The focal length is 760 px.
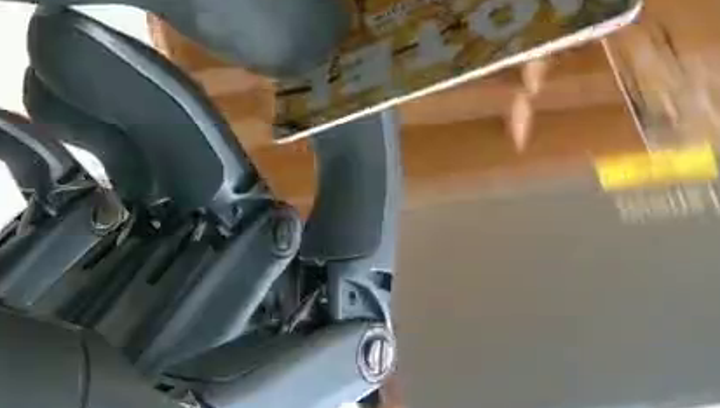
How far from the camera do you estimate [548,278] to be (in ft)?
1.46

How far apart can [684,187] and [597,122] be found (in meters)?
0.23

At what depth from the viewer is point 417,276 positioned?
448mm

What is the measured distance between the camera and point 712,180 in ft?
1.52

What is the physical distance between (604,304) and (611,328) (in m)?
0.01

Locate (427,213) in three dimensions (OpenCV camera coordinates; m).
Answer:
(0.041, 0.006, 0.461)

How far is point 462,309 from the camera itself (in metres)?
0.44

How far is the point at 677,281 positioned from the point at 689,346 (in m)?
0.04

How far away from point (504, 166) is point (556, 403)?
20.4 centimetres

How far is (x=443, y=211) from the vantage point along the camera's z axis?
1.515 ft

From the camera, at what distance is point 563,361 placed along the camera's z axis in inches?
16.77

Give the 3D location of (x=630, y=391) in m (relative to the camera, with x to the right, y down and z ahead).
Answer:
(0.147, 0.102, 0.419)

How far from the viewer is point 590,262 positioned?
0.45 metres

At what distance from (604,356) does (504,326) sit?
0.06 meters

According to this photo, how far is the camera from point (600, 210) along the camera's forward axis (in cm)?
45.8

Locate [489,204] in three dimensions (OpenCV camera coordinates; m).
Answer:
(0.078, 0.000, 0.462)

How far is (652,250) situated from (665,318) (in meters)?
0.04

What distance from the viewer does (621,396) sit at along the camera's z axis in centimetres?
41.8
